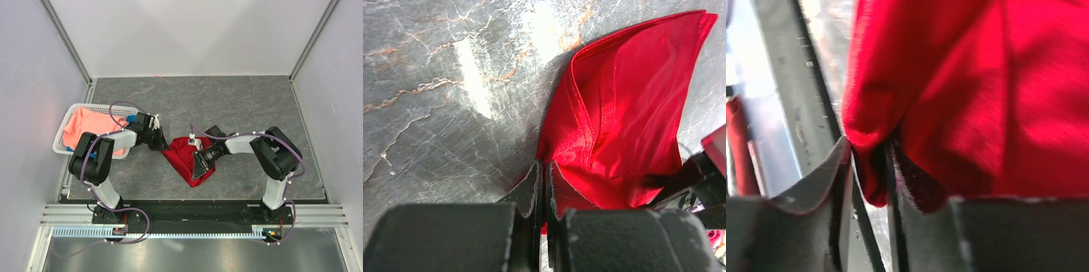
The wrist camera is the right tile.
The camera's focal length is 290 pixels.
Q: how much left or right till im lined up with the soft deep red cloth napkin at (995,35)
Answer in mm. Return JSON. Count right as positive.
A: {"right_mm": 47}
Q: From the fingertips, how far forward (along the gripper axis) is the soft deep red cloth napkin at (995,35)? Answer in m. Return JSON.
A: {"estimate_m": 0.008}
